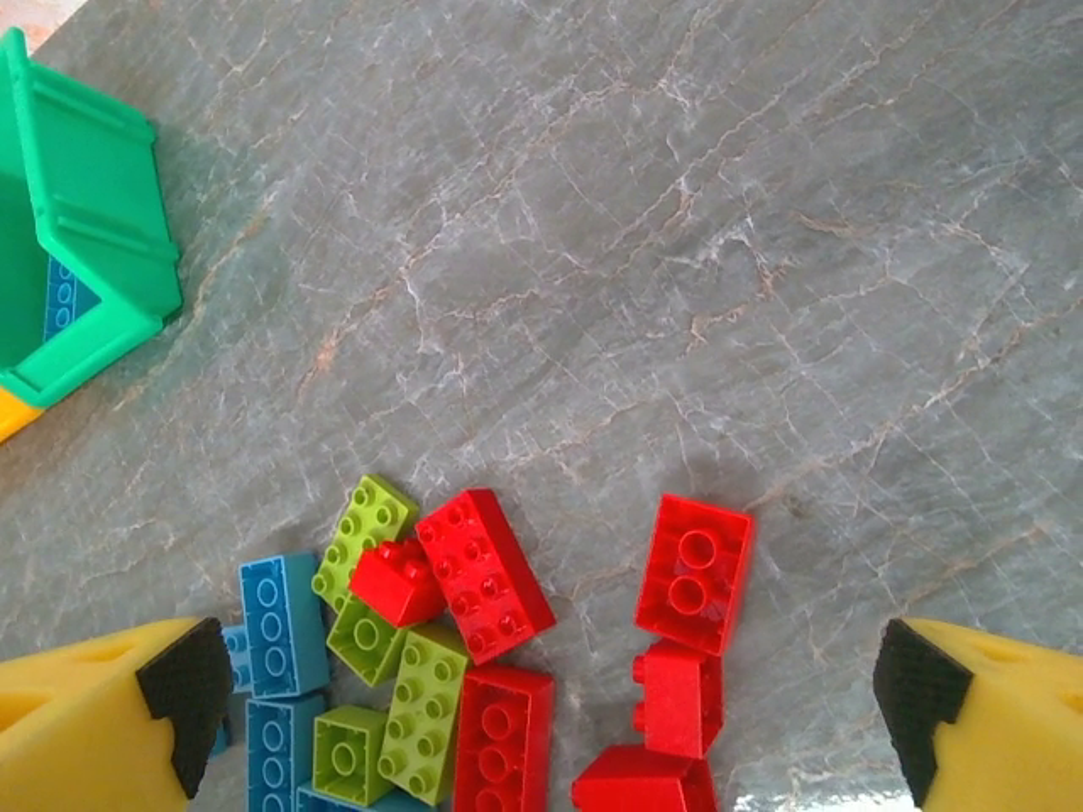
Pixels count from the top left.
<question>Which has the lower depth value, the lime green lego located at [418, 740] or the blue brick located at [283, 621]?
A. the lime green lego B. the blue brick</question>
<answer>A. the lime green lego</answer>
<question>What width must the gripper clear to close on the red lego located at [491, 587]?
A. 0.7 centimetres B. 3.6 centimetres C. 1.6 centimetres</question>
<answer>B. 3.6 centimetres</answer>
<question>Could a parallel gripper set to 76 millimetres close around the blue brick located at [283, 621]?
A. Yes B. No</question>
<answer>A. Yes</answer>
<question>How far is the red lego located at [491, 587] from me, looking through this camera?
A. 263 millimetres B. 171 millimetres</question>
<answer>A. 263 millimetres</answer>
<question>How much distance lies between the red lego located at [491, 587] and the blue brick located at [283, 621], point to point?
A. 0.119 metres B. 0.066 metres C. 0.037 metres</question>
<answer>A. 0.119 metres</answer>
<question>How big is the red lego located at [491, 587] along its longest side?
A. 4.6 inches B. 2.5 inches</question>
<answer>B. 2.5 inches</answer>
